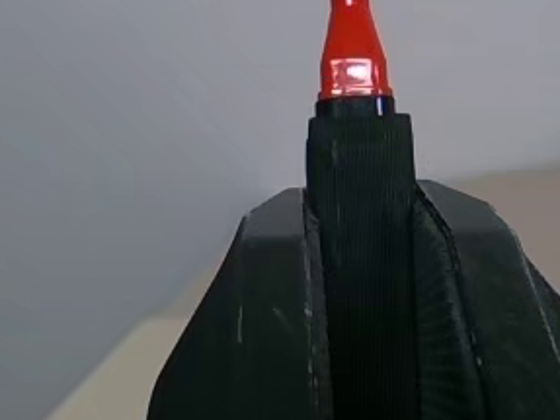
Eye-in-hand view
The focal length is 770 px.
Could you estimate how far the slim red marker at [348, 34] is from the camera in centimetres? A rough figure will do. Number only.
11
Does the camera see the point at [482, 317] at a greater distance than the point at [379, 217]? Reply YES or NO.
NO
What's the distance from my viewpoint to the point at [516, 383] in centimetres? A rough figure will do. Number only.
6
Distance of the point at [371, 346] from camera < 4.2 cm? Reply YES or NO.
NO
